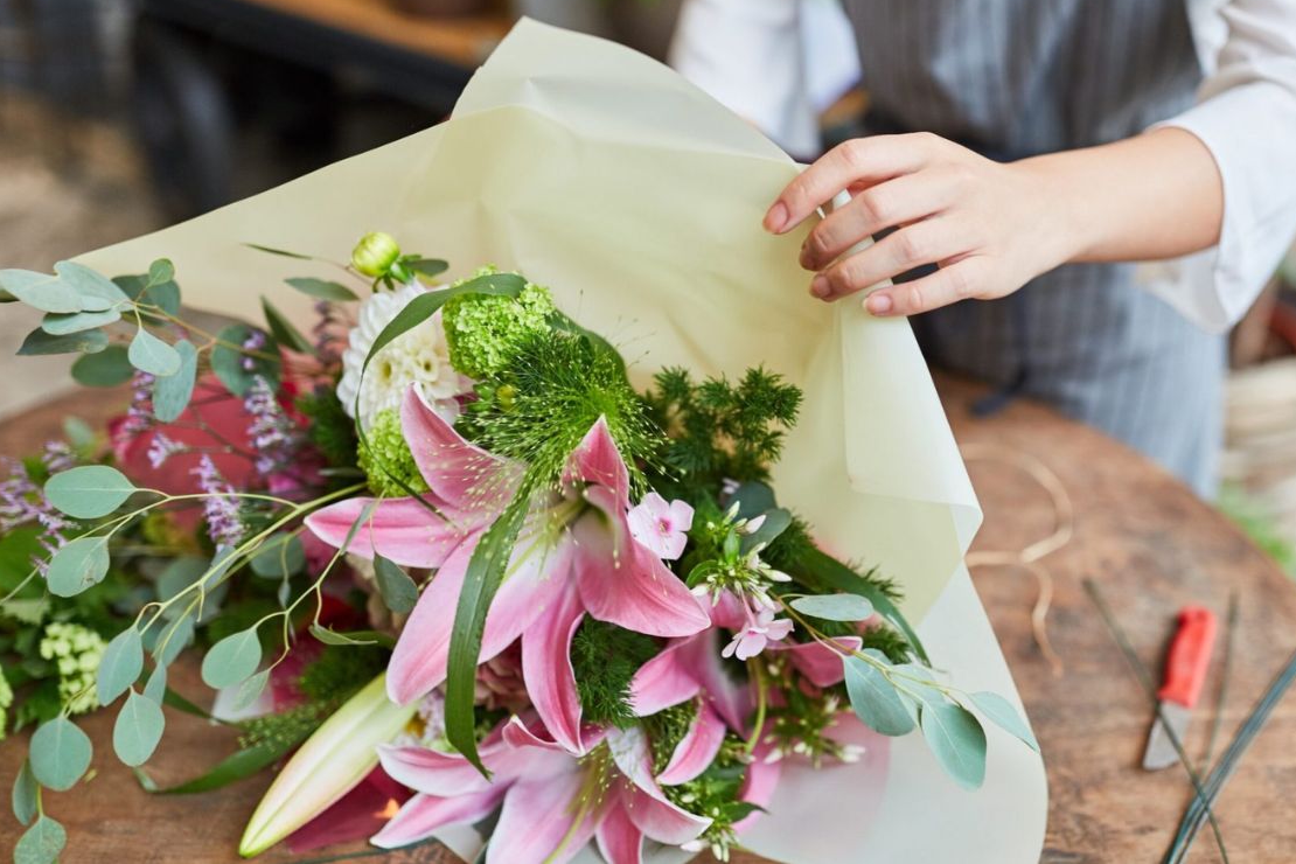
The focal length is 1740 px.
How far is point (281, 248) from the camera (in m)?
0.923
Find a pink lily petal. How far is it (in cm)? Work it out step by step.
Pixel: (555, 668)
Edges: (559, 586), (565, 747)
Size in the image = sqrt((565 - 559)**2 + (747 - 586)**2) = 161 px
Actual size ~ 7.6 cm
Distance from the camera = focal length * actual size / size in the image = 1740 * 7.6 / 161 = 82.1 cm
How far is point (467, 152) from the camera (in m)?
0.890
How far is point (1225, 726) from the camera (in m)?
0.976
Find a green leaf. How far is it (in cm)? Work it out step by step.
Pixel: (474, 618)
Edges: (424, 294), (457, 746)
Size in the image = sqrt((457 - 424)**2 + (746 - 294)**2) = 453 px
Actual size ~ 20.3 cm
Distance from the camera = focal length * actual size / size in the image = 1740 * 20.3 / 453 = 78.0 cm
